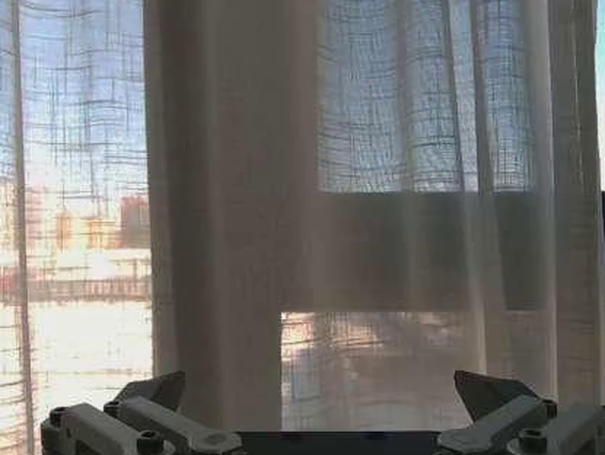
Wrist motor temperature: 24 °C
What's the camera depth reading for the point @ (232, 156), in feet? 25.4 ft
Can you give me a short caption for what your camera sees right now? Daylight glows through a window behind my open gripper.
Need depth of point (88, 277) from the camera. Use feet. 24.8 ft
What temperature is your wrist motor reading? My wrist motor is reading 24 °C.
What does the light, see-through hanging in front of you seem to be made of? It seems to be made of thin, loosely woven fabric.
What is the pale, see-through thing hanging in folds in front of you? It's a sheer curtain.
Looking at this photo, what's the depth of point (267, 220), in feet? 25.3 ft
